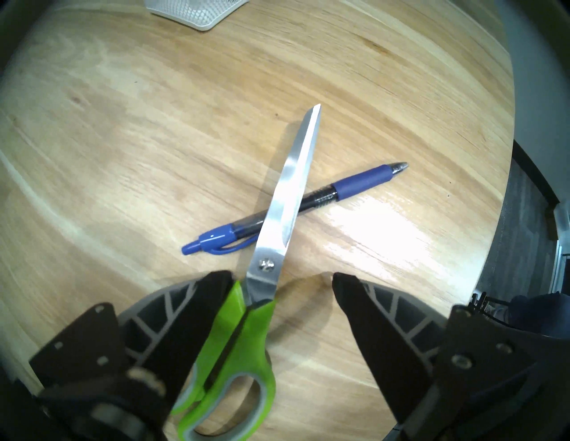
Tell me the distance from the viewpoint to the blue pen seen at (x=357, y=183). Answer in cm. Answer in a sentence.
Its depth is about 12.1 centimeters.
Camera distance of the spot at pixel (x=214, y=305)? Answer in cm. Tell me briefly.
Maybe 9.9 centimeters.
In this image, is the spot at pixel (x=482, y=266) over 30 centimeters away from the camera?
No.
Has the scissors seen at (x=286, y=196) got more than 6.4 centimeters of space between it and the camera?
Yes.
Along the viewing direction, how far away is the spot at pixel (x=308, y=96)? Answer in cm. Tell me briefly.
Close to 13.7 centimeters.
In this picture, how far from the camera is the spot at pixel (x=344, y=326)? Answer in cm. Answer in a sentence.
I'd estimate 12.1 centimeters.
